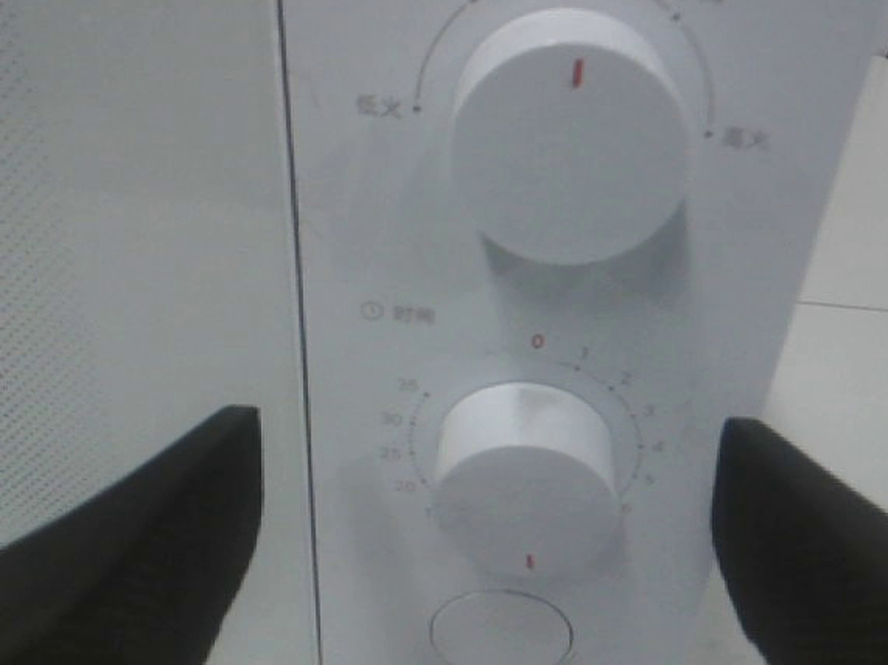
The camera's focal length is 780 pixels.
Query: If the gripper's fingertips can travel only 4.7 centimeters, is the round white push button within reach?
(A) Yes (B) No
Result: B
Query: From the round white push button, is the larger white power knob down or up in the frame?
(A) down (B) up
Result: B
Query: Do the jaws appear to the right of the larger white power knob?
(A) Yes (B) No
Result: B
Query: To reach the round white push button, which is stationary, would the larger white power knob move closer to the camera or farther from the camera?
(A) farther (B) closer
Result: A
